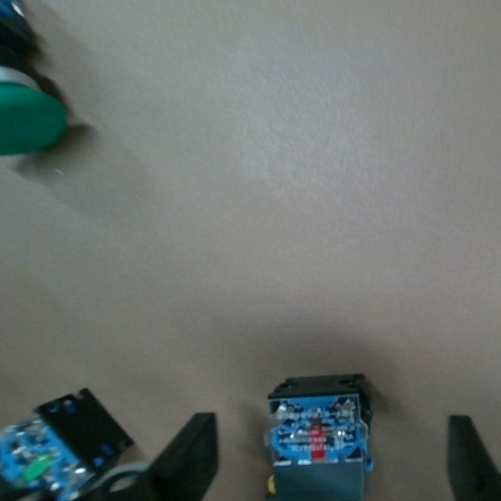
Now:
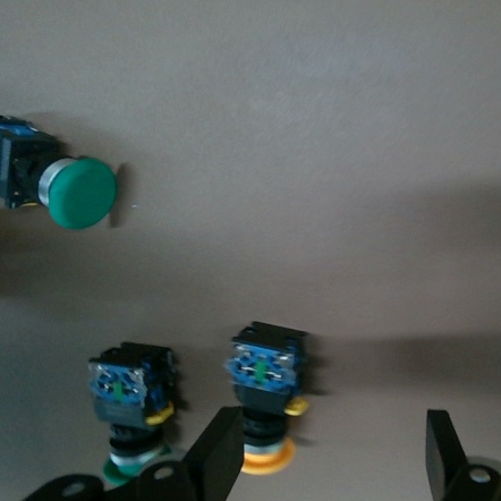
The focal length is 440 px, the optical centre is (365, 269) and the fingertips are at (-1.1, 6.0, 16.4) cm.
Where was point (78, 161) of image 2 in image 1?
[35, 86]
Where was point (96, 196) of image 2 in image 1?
[23, 133]
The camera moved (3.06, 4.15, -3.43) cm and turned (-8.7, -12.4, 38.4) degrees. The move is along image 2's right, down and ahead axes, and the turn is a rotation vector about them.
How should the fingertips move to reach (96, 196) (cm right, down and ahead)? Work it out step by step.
Match in image 1: (23, 133)
Lens distortion: small
Without the rotation = (23, 133) rotated by (8.7, 12.4, -38.4) degrees = (118, 276)
Disparity in y = 276 - 196 = 80 px
Pixels from centre = 276 - 269 = 7 px
Depth = (focal length * move down - pixels from centre * move ahead) / disparity = (440 * 4.15 - 7 * (-3.43)) / 80 = (1826 - (-24.01)) / 80 = 1850.01 / 80 = 23.1 cm
Right of the camera ≈ -14.3 cm
Down from the camera ≈ -3.9 cm
From the fingertips = (right, down, depth) - fingertips = (-14.3, -3.9, 23.1) - (-1.1, 6.0, 16.4) = (-13.2, -9.9, 6.7) cm
Between the fingers? no
